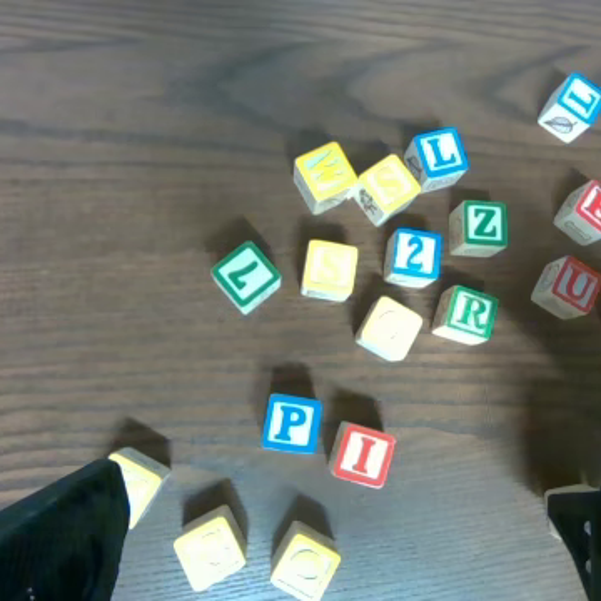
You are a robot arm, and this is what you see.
1. If the photo is flipped horizontally, on which side of the cube at column 479, row 216 would the yellow block at column 207, row 548 appear: left or right?
right
2. If I drag the cube at column 479, row 216 straight away from the yellow block at column 207, row 548, which way does it move in the image, left or right?
right
